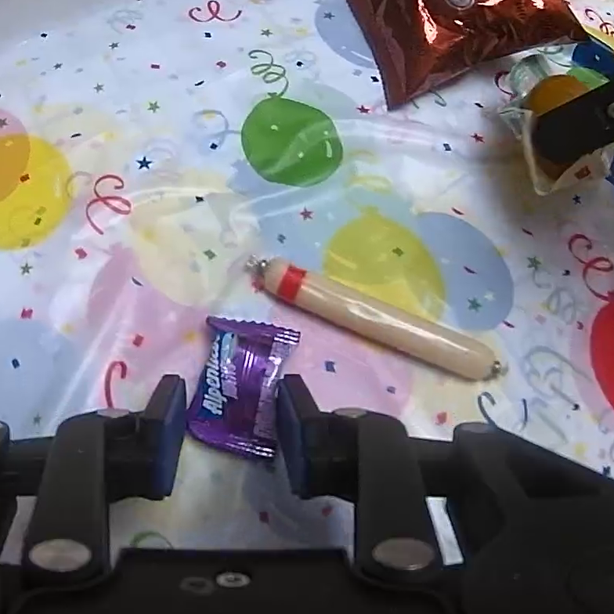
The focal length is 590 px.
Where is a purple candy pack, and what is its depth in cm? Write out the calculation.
Position in the image: (231, 409)
Edges: (226, 450), (255, 323)
Span in the image = √((255 − 226)² + (450 − 323)²) = 130 px
True span ≈ 3.9 cm
Distance = focal length × true span / span in the image = 590 × 3.9 / 130 = 17.7 cm
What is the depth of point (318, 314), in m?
0.188
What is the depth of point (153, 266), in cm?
19.6
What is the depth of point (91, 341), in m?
0.183
